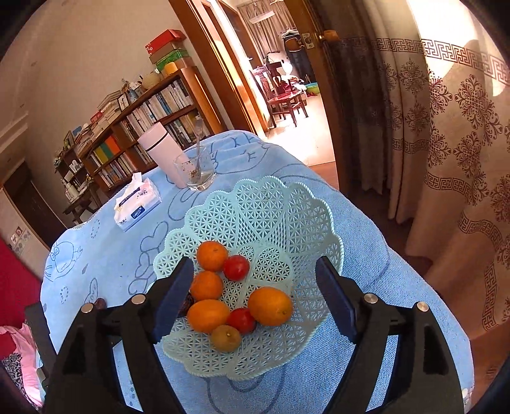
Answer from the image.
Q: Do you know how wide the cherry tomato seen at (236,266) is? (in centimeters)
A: roughly 2.9 centimeters
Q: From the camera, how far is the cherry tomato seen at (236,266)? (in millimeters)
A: roughly 203 millimeters
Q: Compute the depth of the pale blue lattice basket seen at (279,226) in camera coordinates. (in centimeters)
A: roughly 22.8 centimeters
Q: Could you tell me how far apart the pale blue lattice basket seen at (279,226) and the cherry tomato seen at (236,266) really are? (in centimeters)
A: roughly 6.8 centimeters
